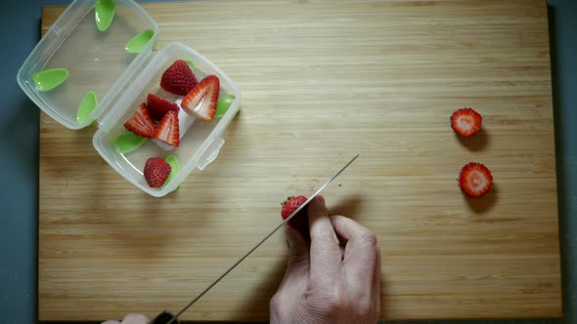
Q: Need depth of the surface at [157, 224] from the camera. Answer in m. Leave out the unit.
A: 0.520
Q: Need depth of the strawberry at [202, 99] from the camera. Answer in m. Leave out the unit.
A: 0.503
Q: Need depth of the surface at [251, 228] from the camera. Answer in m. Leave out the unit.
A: 0.517
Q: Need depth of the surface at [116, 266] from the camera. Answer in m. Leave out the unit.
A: 0.520
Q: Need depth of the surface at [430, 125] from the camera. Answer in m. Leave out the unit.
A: 0.518
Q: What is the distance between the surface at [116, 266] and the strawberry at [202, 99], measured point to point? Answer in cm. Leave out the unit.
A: 14.4
